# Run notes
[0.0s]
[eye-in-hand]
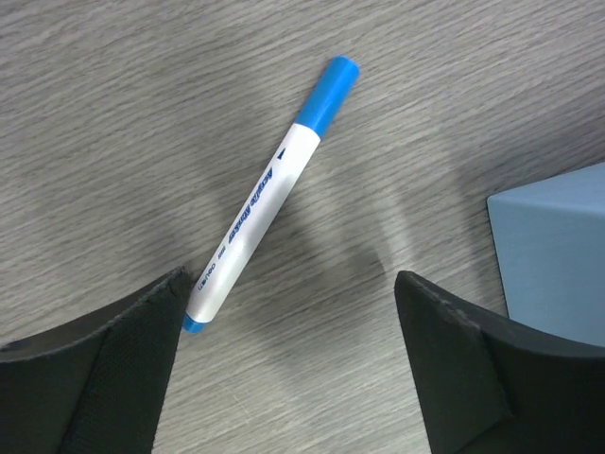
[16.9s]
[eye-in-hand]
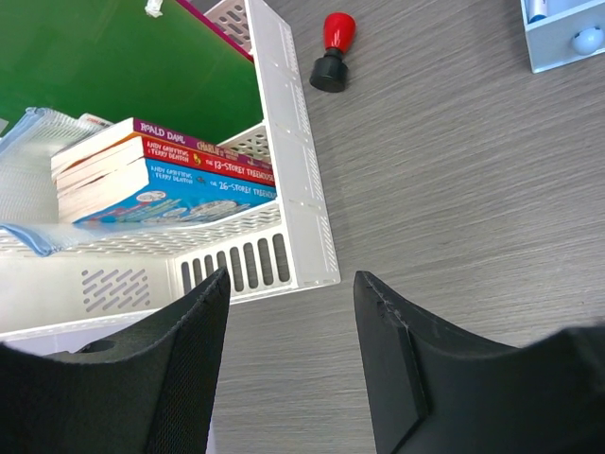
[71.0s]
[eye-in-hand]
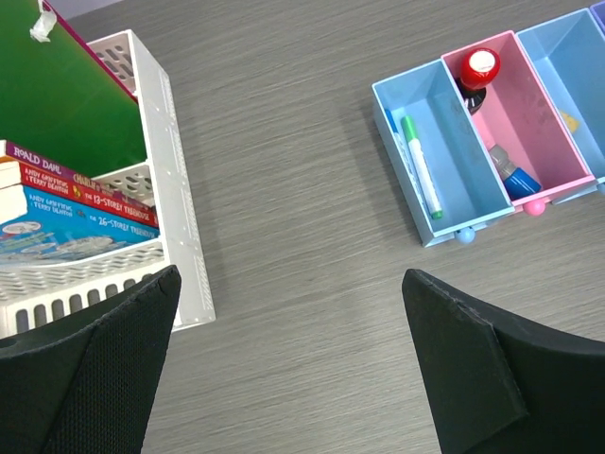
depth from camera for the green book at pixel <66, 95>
34.7 cm

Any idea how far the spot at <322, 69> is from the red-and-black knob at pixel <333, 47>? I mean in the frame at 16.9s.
3.1 cm

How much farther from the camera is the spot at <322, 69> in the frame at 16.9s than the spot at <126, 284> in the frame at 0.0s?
24.0 cm

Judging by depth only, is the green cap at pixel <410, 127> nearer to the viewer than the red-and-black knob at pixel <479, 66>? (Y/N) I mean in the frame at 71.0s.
N

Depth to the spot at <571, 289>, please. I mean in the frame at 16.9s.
29.7 cm

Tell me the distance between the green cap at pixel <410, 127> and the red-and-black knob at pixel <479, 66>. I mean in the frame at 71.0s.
9.2 cm

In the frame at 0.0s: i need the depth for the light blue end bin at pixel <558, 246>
12.0 cm

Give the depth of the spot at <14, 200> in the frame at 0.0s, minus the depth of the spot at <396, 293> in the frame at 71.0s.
-25.7 cm

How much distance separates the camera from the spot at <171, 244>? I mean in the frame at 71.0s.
35.9 cm

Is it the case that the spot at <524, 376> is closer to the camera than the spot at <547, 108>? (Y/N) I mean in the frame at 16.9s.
Y

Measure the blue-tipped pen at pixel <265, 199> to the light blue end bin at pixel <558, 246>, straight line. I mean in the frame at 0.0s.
10.3 cm

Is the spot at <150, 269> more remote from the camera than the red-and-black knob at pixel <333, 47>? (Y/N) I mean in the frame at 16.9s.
Y

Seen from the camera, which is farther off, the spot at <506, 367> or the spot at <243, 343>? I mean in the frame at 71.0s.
the spot at <243, 343>

